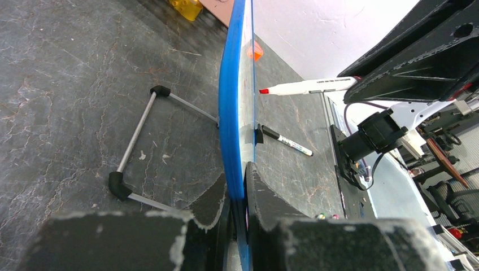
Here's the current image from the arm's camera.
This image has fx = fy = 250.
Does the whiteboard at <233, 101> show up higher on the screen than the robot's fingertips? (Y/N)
Y
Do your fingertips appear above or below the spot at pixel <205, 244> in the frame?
above
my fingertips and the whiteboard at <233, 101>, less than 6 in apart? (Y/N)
Y
